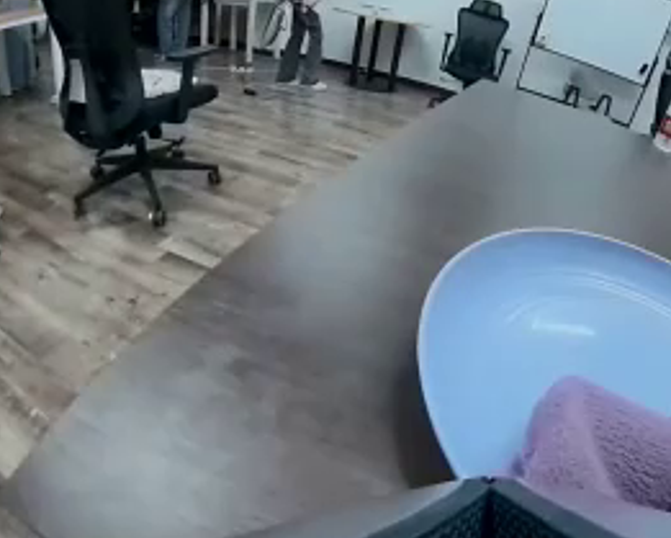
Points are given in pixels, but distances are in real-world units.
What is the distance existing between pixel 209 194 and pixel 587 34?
357.2 cm

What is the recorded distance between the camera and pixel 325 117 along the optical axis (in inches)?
122.19

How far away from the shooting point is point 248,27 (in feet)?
14.724

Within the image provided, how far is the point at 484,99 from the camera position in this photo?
74.5 cm

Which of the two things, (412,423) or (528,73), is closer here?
(412,423)

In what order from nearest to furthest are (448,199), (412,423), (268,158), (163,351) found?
(412,423) → (163,351) → (448,199) → (268,158)

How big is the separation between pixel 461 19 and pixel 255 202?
3.088 meters

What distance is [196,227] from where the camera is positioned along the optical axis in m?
1.742

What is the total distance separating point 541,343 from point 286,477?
0.487 ft

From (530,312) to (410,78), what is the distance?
15.199 ft

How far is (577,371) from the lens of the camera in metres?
0.177

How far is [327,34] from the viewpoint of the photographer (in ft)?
14.262

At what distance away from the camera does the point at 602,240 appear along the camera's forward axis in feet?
0.757

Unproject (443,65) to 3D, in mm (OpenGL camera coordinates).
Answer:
(957, 2064, -3611)

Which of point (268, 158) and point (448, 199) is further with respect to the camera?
point (268, 158)

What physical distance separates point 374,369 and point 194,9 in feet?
18.947

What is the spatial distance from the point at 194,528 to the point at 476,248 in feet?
0.608

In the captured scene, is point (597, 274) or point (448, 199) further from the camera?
point (448, 199)

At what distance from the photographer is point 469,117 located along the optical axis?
591mm

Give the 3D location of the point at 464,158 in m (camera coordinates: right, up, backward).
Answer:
(0.141, 0.131, -0.427)

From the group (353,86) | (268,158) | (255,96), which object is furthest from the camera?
(353,86)

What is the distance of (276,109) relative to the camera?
316.3 centimetres

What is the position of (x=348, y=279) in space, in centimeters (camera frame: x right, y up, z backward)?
(0.7, -0.6, -24.1)
